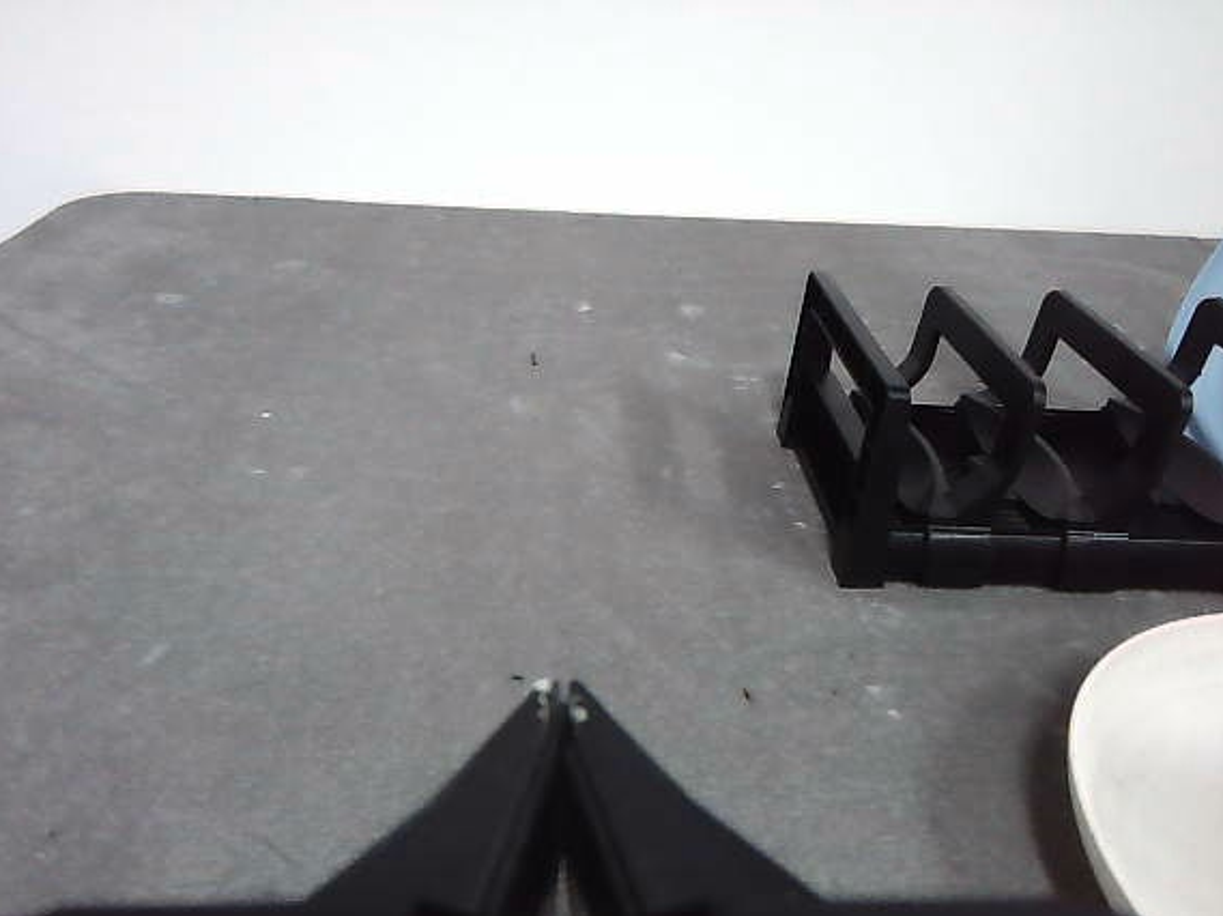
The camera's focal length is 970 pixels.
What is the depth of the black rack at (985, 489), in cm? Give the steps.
Actual span: about 15.8 cm
Edge pixels: (778, 429), (1183, 436)
Span in pixels = sqrt((1183 - 778)^2 + (436 - 429)^2) = 405 px
Distance from the camera = focal length * actual span / span in pixels = 970 * 15.8 / 405 = 37.8 cm
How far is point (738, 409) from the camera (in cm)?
47.6
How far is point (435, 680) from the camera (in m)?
0.304
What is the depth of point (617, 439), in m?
0.444
